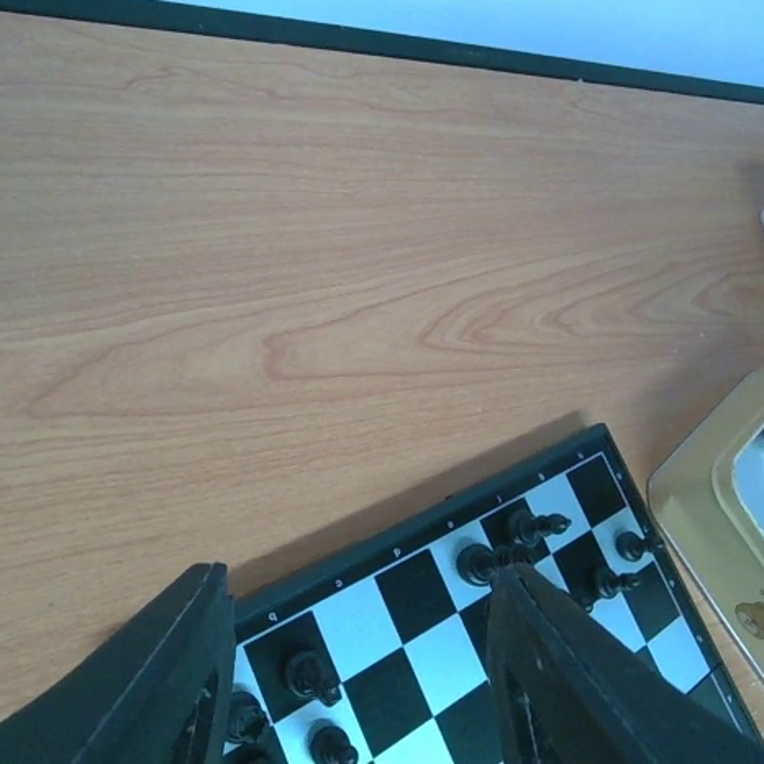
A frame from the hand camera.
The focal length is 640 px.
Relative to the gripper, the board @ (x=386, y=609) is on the right.
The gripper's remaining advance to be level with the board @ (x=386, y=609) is 5.4 in.
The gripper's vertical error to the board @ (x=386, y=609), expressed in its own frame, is 5.4 in down.
